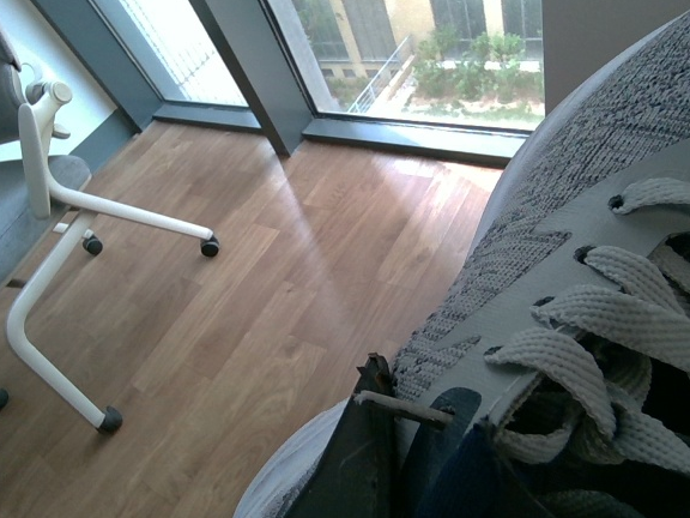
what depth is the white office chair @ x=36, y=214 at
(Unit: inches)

34.3 inches

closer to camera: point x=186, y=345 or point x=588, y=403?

Point x=588, y=403

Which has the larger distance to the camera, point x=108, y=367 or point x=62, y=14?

Point x=62, y=14

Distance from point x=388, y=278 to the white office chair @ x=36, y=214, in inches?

27.2 inches

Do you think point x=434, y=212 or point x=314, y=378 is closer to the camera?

Point x=314, y=378

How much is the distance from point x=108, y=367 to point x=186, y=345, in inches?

8.4 inches

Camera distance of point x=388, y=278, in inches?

40.6 inches

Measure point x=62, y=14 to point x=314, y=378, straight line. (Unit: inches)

59.8 inches

